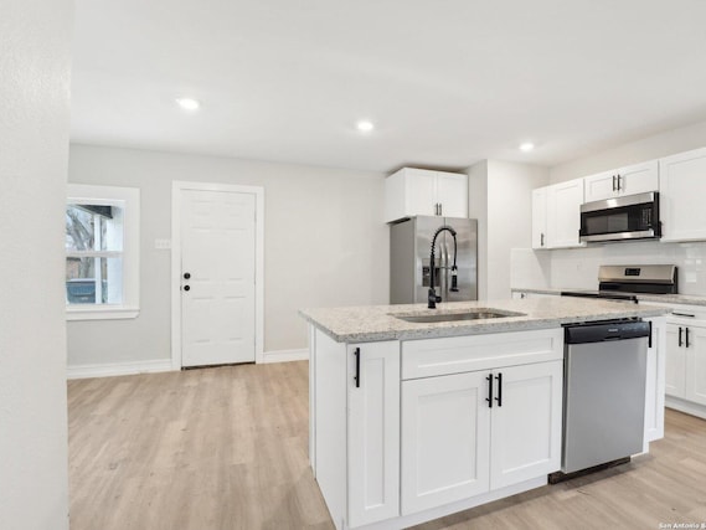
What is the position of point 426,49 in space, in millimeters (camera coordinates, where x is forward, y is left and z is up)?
(2154, -445, 1302)

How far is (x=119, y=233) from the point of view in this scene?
13.3 feet

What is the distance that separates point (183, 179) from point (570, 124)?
4058mm

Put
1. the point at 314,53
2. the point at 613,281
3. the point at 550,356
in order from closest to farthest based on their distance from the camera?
1. the point at 550,356
2. the point at 314,53
3. the point at 613,281

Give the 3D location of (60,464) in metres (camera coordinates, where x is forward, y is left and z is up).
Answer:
(1.17, 0.91, -0.62)

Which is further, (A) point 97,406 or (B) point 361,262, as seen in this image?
(B) point 361,262

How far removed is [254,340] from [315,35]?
335 cm

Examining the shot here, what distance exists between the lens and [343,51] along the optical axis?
7.21 ft

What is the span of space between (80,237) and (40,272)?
3621 millimetres

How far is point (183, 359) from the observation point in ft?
13.7

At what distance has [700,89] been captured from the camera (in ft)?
8.34

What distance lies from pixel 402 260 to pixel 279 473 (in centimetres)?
294

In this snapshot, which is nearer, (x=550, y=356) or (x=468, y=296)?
(x=550, y=356)

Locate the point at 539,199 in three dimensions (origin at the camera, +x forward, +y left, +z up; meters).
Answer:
(4.32, -2.29, 0.81)

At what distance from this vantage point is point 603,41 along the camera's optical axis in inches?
79.9

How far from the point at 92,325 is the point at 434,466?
13.0ft

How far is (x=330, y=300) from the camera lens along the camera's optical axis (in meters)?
4.70

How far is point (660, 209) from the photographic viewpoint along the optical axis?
3.12 meters

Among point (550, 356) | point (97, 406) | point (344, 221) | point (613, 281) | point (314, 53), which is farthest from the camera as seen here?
point (344, 221)

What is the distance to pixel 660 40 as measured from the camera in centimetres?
200

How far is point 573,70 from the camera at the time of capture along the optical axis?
91.8 inches

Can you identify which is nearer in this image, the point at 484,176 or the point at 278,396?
the point at 278,396

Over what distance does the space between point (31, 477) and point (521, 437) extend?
1848mm
